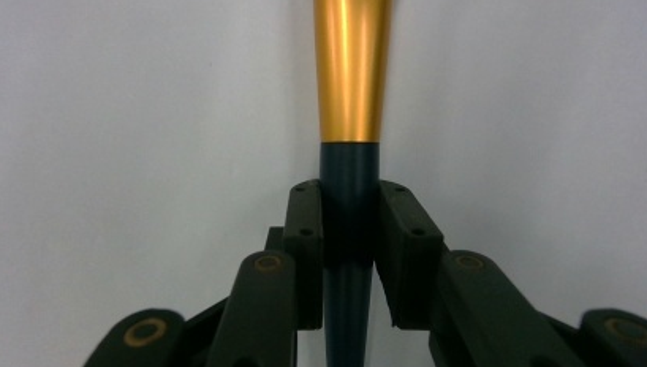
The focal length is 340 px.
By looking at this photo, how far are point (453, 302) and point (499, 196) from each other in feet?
0.217

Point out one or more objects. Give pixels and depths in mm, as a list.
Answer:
- gold ferrule [350, 70]: 88 mm
- dark handle [348, 209]: 92 mm

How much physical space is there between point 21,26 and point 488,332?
5.98 inches

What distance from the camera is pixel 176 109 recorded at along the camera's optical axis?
111 millimetres

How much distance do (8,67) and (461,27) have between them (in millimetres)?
146

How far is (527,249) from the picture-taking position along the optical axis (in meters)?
0.117

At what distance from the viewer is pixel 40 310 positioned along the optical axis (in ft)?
0.376

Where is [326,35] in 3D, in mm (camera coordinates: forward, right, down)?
(89, 1, -38)

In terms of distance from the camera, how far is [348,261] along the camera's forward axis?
94 millimetres

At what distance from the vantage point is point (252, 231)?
0.376 ft

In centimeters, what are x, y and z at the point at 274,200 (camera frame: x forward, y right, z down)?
(11.4, -1.6, 0.6)

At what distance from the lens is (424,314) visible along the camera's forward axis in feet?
0.253

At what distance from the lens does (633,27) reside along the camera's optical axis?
0.367ft

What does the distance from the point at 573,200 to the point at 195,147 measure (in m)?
0.128

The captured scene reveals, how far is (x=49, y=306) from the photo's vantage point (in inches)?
4.51
